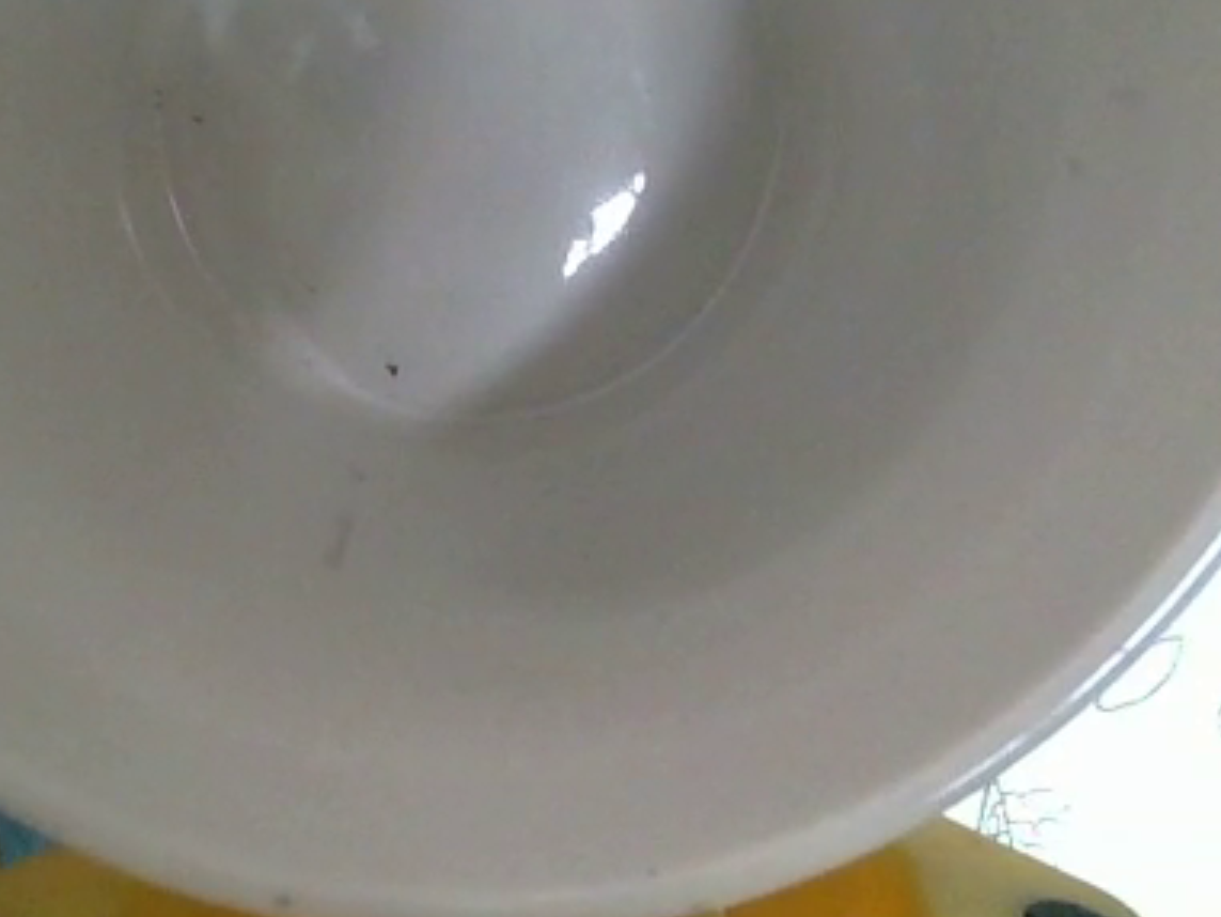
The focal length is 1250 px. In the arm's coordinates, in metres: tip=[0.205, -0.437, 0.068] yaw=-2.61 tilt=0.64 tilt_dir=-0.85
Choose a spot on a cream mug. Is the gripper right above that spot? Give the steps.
Cream mug: pixel (475, 190)
Spot straight below the gripper: (509, 776)
Offset right in the picture ≈ -0.005 m
Offset up in the picture ≈ 0.051 m
Picture right, in the arm's axes = (cos(yaw), sin(yaw)) = (cos(-2.61), sin(-2.61)) = (-0.862, -0.507)
Picture up, in the arm's axes = (-sin(yaw), cos(yaw)) = (0.507, -0.862)
Move = offset right × picture right + offset up × picture up = -0.005 × (-0.862, -0.507) + 0.051 × (0.507, -0.862) = (0.030, -0.041) m
Goal = tip + move = (0.205, -0.437) + (0.030, -0.041) = (0.235, -0.478) m
Length of the move = √(0.030² + (-0.041)²) = 0.051 m
Lined up (within 0.02 m)? 0.051 ≥ 0.02, so no
